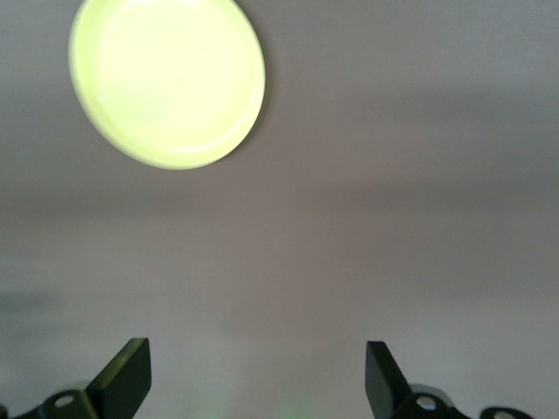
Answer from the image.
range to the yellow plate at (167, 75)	374 millimetres.
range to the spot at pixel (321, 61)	369 millimetres.
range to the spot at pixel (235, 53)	362 millimetres.
